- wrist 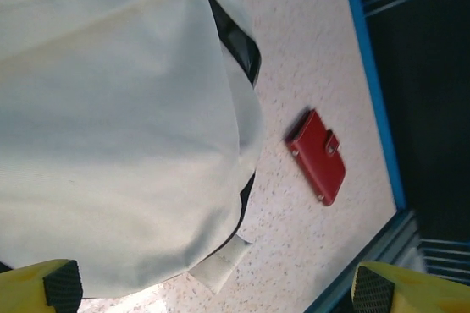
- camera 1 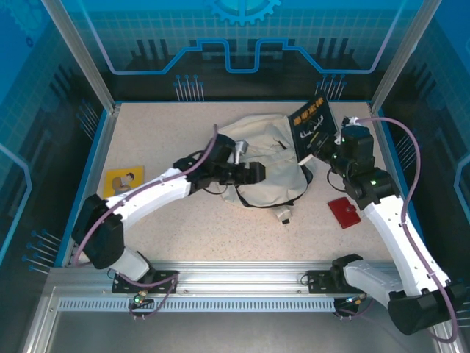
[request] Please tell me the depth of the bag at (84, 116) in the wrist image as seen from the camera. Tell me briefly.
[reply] Approximately 195 millimeters.
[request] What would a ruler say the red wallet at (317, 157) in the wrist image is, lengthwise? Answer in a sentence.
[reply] I'd guess 109 millimeters.
